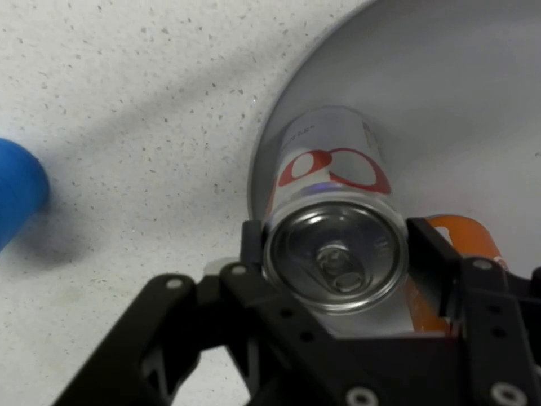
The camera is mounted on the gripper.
Seen from the camera, which is farther off, the spot at (x=394, y=84) or the silver cylindrical metal drink can @ (x=335, y=186)? From the camera's viewpoint, the farther of the spot at (x=394, y=84) and the silver cylindrical metal drink can @ (x=335, y=186) is the spot at (x=394, y=84).
Check whether the distance from the camera to the spot at (x=522, y=235) is below 60 cm. (Y/N) Y
What is the depth value of the spot at (x=239, y=191) (centimeters)? The photo places the spot at (x=239, y=191) at a depth of 27.1 cm.
Is the distance from the camera to the spot at (x=118, y=349) smaller than the distance from the camera to the spot at (x=332, y=300)? (Y/N) Y
How far away from the viewer does the spot at (x=522, y=335) sit (centimeters)? The distance between the camera and the spot at (x=522, y=335) comes out to 8.5 cm.
